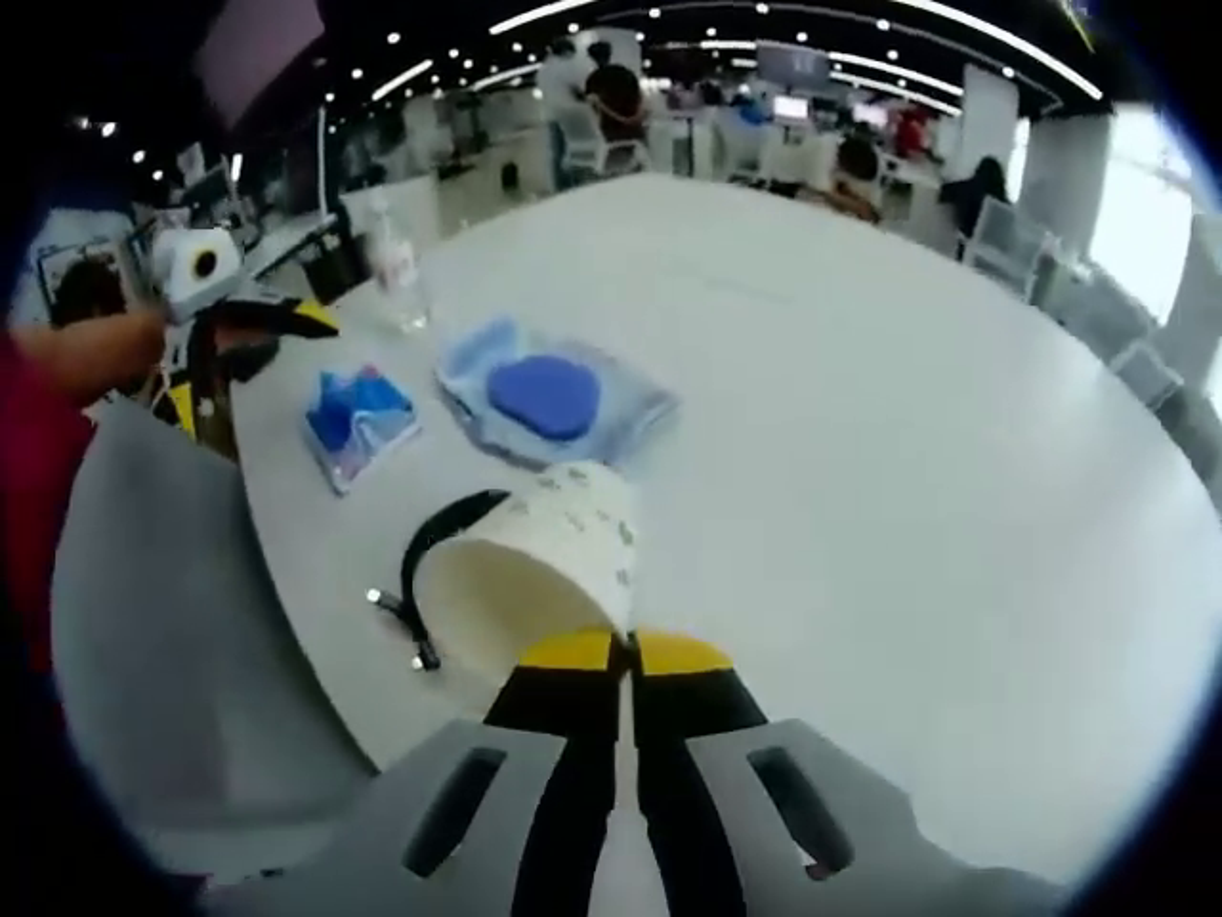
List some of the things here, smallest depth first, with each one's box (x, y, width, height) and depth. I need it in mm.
- blue wet wipes pack: [306, 365, 114, 130], 277 mm
- blue wet wipes pack: [437, 317, 241, 151], 332 mm
- clear plastic bottle: [367, 193, 66, 141], 386 mm
- office chair: [556, 105, 93, 73], 2469 mm

